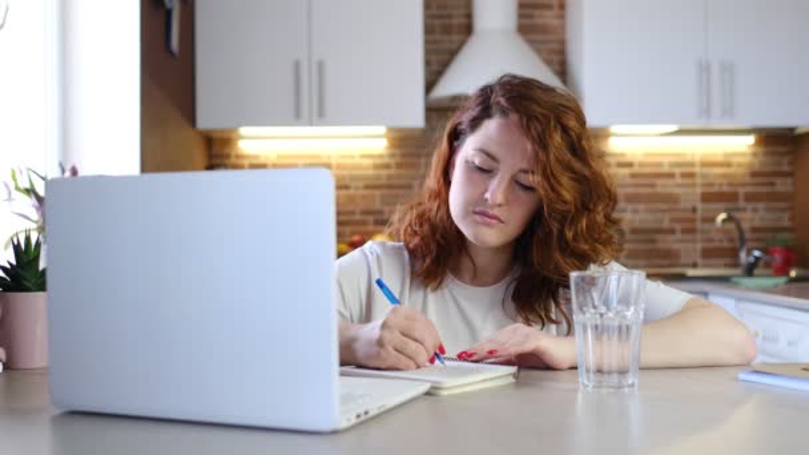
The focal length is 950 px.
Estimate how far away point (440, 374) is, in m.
1.226
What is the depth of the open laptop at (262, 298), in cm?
95.8
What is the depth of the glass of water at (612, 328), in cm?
120.4
